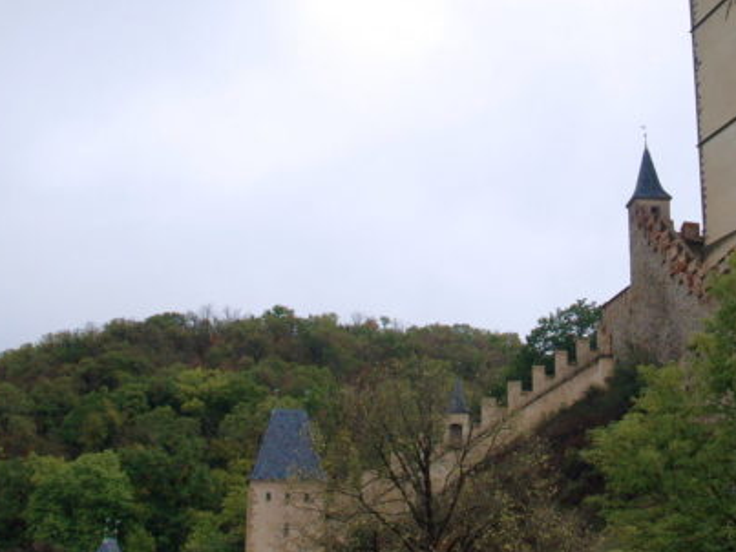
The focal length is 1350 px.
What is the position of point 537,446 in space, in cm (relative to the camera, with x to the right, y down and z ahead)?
(264, 262, 2102)

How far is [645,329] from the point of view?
38121 millimetres

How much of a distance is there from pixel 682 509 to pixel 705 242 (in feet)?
90.7

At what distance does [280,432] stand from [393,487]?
32557 millimetres

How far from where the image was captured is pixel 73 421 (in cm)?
7435

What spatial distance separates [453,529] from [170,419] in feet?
176

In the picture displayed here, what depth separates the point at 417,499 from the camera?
1970 centimetres

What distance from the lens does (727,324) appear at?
589 inches

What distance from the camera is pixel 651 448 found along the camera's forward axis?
1479 cm

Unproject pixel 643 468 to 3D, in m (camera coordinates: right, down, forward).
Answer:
(3.04, 2.11, 14.94)

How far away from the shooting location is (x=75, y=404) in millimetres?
78797

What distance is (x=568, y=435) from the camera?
35132mm

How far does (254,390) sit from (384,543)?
5858 cm

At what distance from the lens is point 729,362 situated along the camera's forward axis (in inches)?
572

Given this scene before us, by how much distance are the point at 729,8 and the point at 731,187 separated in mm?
5925

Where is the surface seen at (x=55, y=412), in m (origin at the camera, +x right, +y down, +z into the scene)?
(-17.96, 7.74, 79.19)

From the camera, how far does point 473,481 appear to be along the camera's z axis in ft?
63.0
